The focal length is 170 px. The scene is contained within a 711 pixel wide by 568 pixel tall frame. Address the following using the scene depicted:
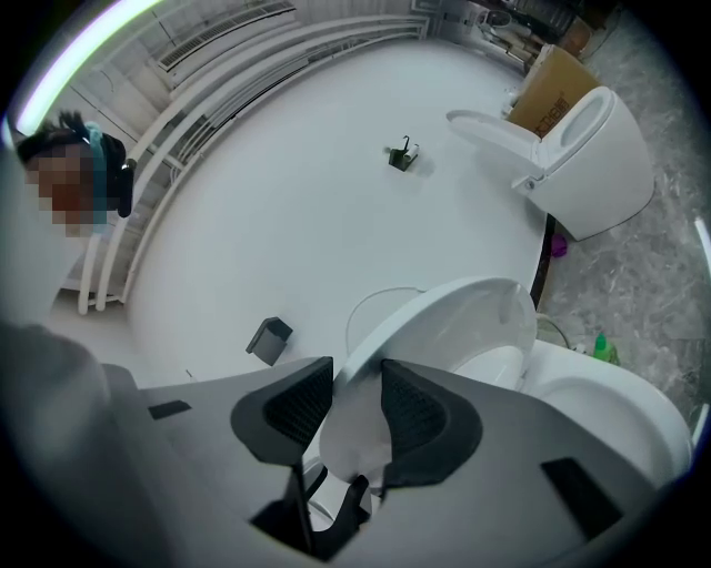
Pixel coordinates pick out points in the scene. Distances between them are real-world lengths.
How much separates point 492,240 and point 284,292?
1.08 meters

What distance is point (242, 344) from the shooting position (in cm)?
72.5

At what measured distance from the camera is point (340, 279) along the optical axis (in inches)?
29.35

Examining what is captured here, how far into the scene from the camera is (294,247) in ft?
2.56

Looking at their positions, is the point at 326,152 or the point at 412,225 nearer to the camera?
the point at 412,225

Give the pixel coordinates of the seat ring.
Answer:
(468, 315)

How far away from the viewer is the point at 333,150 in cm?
86.5

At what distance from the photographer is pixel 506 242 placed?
721mm

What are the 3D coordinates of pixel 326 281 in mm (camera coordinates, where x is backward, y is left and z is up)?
(-748, 135, -18)

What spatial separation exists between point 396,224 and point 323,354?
68.5cm

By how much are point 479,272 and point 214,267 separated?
1.41m

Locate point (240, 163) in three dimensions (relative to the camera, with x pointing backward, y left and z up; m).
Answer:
(-0.910, 0.812, 0.802)

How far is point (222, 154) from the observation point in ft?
3.12

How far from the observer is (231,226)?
82.8cm

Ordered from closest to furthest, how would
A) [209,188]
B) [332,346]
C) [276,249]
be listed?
[332,346], [276,249], [209,188]

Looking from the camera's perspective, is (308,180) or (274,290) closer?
(274,290)

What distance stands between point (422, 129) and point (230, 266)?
1.47m

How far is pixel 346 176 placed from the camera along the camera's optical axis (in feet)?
2.71
